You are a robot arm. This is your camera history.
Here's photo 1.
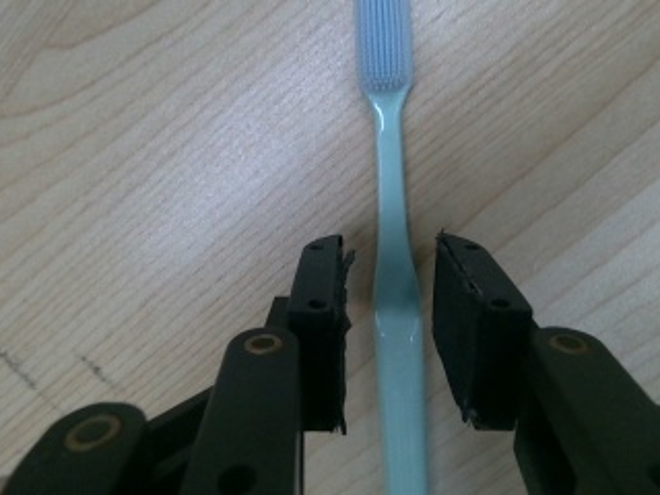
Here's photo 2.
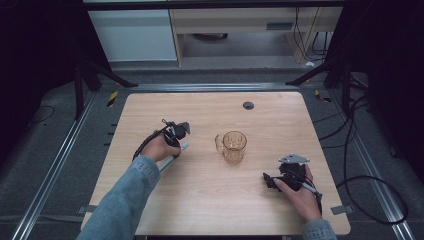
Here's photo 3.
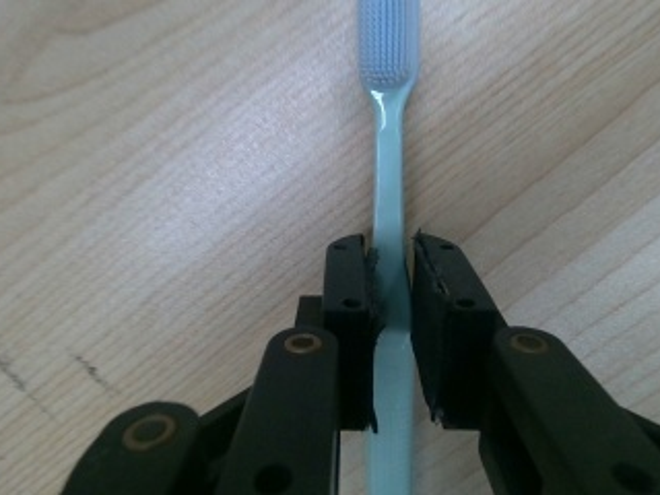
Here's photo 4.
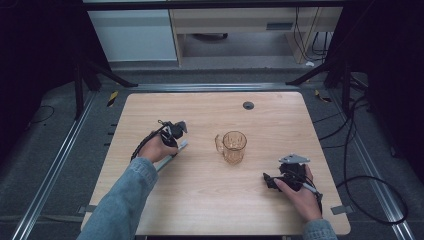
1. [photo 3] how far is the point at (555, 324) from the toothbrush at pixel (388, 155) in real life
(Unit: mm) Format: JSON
{"answer_mm": 62}
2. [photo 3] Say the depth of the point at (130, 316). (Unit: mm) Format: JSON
{"answer_mm": 126}
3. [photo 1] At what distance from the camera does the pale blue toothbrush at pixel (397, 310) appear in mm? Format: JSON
{"answer_mm": 97}
